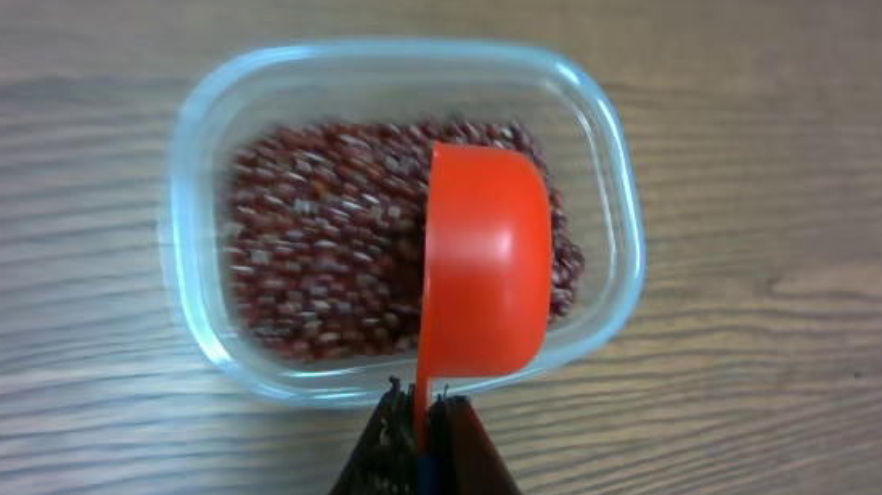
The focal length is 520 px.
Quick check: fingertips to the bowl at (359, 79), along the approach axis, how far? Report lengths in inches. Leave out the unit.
4.6
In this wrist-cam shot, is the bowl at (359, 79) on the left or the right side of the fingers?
left
